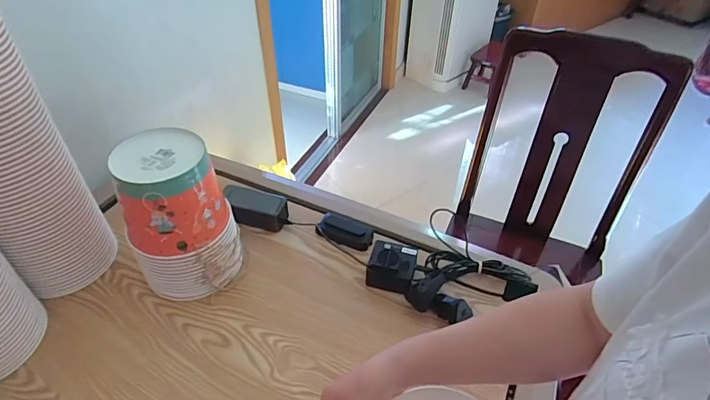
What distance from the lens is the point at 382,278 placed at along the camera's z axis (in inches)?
29.52

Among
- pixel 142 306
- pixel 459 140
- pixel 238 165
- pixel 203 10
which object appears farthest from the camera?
pixel 459 140

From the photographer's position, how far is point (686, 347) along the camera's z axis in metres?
0.276

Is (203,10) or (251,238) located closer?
(251,238)

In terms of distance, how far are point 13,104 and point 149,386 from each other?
41.9 centimetres

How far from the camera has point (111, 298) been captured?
2.397 ft

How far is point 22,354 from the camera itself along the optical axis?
632 millimetres

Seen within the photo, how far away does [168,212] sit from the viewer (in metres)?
0.611

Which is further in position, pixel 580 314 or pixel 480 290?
pixel 480 290

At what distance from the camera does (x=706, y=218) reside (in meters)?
0.298

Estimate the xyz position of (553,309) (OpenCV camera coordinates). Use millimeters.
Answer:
(193, 106, 430)

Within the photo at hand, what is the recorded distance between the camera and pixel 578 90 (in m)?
1.123

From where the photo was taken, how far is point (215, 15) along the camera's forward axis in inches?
54.55

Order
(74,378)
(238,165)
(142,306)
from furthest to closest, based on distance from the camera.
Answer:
1. (238,165)
2. (142,306)
3. (74,378)

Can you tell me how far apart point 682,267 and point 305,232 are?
619 millimetres

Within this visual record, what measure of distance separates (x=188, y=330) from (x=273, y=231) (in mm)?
233

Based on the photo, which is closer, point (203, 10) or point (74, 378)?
point (74, 378)

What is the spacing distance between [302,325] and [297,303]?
0.146 ft

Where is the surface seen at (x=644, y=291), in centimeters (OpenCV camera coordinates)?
(22.5, 7.1, 34.2)

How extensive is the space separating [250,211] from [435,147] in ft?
5.752

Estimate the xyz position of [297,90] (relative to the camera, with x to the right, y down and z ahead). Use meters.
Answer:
(-0.353, -0.670, 2.689)

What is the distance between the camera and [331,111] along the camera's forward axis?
91.44 inches

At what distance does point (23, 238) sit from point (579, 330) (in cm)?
73.6
